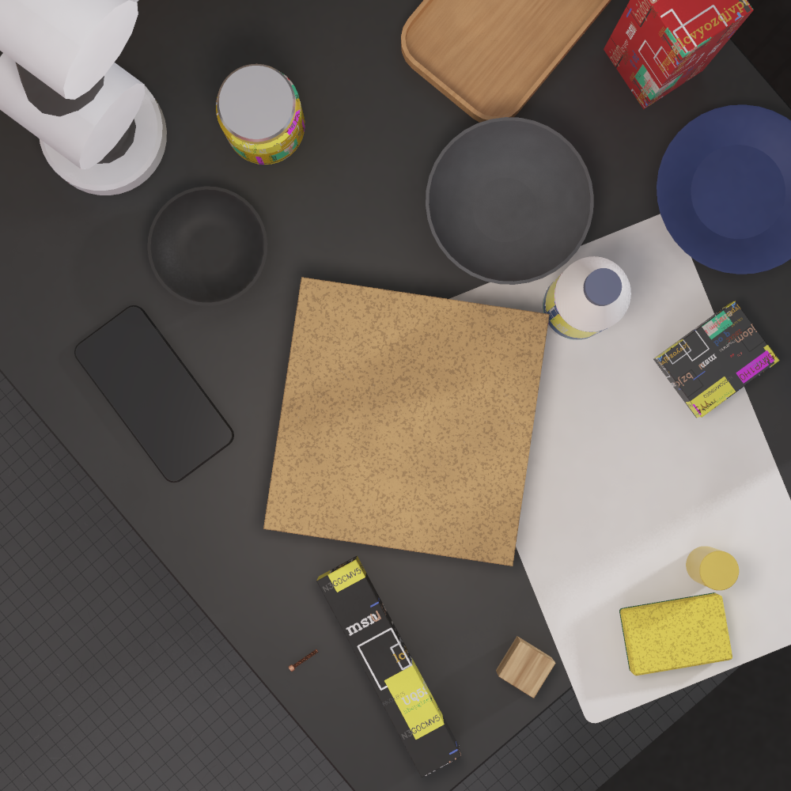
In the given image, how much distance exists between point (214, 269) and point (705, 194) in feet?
1.530

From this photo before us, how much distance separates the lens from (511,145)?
1420 mm

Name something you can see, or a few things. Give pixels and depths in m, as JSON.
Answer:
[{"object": "bottle", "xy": [586, 298], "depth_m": 1.264}]

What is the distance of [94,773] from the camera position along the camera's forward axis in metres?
2.301

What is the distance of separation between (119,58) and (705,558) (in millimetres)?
713

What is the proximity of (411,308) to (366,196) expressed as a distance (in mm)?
139

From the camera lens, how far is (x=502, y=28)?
4.731ft

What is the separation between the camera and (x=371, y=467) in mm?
1361

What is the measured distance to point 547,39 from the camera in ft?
4.730

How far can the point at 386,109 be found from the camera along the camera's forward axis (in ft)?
4.733

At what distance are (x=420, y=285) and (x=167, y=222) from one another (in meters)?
0.243

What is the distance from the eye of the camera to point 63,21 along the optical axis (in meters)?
1.075

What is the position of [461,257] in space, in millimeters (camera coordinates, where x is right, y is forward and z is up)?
(61, 1406, 127)

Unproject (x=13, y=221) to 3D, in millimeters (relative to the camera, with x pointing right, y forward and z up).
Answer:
(-360, 1439, 164)

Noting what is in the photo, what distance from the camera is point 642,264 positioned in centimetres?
143.8
